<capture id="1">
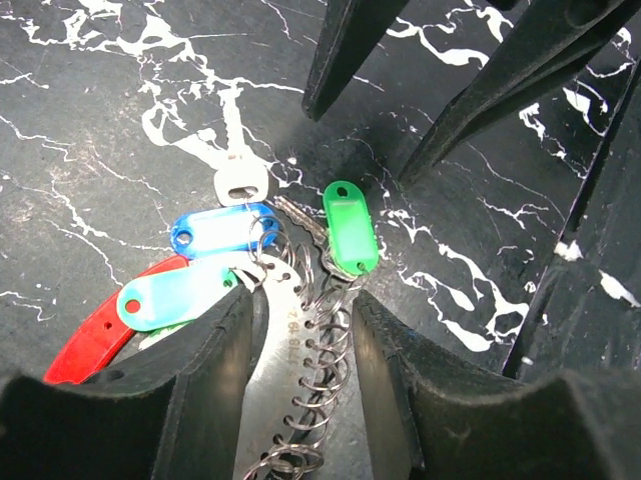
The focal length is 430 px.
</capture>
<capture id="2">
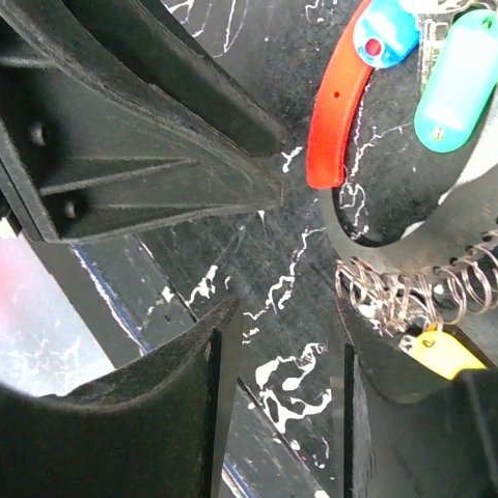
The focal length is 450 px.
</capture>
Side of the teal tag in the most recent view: right.
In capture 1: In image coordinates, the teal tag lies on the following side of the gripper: left.
